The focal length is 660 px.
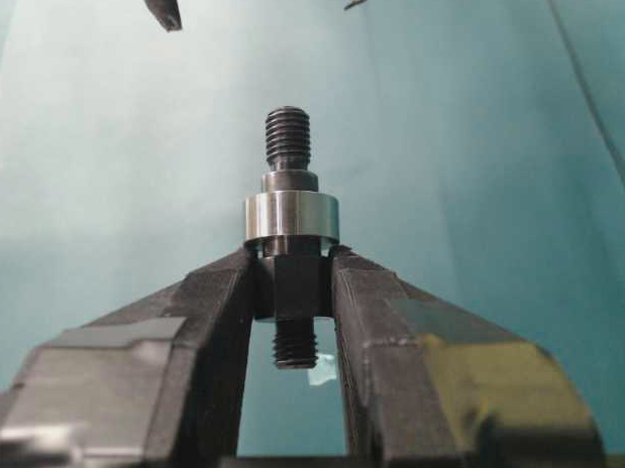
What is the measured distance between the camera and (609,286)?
0.928 feet

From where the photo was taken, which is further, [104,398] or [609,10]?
[609,10]

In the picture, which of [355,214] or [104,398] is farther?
[355,214]

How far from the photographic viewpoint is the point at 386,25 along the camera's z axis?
38.2 cm

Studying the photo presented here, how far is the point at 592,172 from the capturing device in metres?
0.31

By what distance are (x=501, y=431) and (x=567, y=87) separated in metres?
0.32

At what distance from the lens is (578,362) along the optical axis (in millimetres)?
267

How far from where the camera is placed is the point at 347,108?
0.35 m

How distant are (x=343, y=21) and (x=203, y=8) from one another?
0.09m

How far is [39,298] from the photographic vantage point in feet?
1.02

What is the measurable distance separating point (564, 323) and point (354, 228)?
0.10 metres

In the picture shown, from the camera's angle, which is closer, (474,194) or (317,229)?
(317,229)

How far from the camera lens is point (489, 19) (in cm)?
37.5

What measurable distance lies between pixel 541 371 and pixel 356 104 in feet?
0.96

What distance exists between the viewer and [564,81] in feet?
1.14

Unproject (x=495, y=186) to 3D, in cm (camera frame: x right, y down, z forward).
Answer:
(8.8, -2.3, 31.7)

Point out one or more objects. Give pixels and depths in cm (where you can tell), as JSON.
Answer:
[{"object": "short dark-grey stepped metal shaft", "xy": [288, 174], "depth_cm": 16.2}, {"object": "shiny silvery washer ring", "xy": [291, 217]}]

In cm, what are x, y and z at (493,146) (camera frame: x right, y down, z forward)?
(9.0, -4.4, 32.9)
